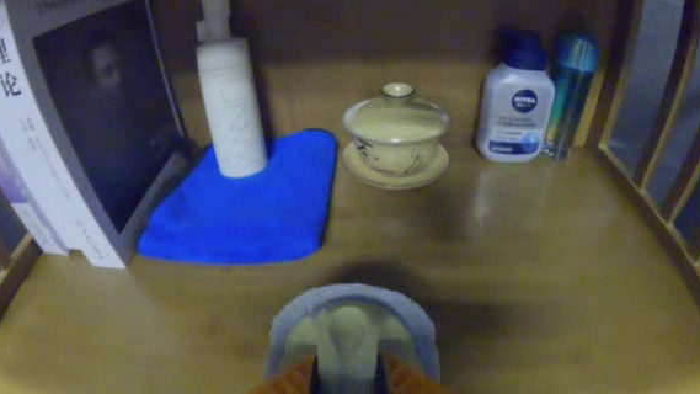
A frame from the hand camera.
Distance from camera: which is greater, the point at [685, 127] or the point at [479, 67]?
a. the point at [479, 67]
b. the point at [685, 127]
a
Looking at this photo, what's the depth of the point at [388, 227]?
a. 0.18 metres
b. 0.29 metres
b
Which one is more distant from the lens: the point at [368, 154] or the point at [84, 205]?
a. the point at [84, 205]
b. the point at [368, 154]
b
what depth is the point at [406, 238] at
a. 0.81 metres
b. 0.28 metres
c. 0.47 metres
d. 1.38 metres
b
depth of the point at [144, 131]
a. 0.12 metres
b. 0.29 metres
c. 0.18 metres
b
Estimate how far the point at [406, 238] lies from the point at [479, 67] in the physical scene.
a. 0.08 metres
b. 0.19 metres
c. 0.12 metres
b
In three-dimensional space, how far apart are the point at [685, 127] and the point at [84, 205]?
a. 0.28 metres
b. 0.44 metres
b
